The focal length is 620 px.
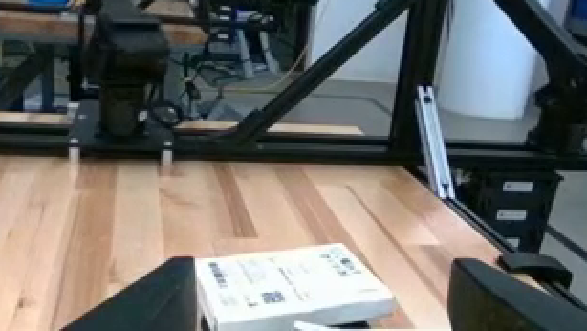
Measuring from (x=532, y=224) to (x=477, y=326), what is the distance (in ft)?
2.869

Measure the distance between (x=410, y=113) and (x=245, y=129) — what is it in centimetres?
21.4

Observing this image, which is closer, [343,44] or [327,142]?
[343,44]

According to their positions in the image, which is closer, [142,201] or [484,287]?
[484,287]

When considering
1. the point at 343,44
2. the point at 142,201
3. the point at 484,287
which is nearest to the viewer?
the point at 484,287

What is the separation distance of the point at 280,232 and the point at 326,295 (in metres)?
0.201

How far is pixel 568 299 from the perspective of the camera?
0.532 metres

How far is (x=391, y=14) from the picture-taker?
0.760 m

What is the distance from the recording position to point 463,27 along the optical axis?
3992 millimetres

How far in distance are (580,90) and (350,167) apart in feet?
1.070

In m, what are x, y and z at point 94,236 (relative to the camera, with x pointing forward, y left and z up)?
(0.540, 0.176, -0.063)

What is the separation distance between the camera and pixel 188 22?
210.8cm

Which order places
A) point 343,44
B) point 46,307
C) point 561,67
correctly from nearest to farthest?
point 46,307, point 343,44, point 561,67

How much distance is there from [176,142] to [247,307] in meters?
0.415

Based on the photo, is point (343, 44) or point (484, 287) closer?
point (484, 287)

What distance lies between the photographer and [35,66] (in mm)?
2712

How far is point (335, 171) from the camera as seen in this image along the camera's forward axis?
0.783 m

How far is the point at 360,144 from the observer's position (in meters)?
0.853

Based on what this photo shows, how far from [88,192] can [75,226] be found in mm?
83

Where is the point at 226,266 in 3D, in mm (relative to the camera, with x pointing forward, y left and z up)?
(428, 47, -71)

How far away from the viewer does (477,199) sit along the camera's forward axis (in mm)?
874

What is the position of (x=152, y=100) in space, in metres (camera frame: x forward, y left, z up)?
(0.769, 0.177, 0.081)

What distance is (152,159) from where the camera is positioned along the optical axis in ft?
2.475
